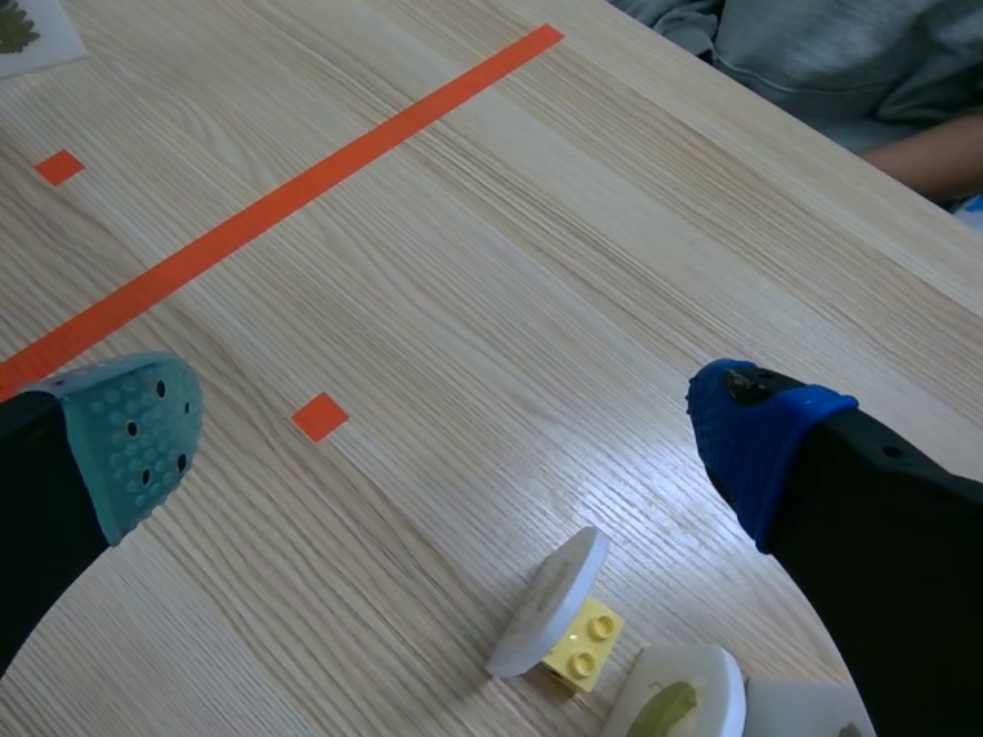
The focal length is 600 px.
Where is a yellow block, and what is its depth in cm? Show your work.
Position in the image: (578, 659)
Endpoints: (562, 682), (611, 611)
Apparent span = sqrt((611 - 562)^2 + (682 - 611)^2) = 86 px
Real span ≈ 3.3 cm
Distance = focal length * real span / apparent span = 600 * 3.3 / 86 = 23.0 cm
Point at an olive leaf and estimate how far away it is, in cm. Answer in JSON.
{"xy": [673, 702], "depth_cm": 20.3}
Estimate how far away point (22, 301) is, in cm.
29.4
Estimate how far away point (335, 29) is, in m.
0.420
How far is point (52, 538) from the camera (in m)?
0.082
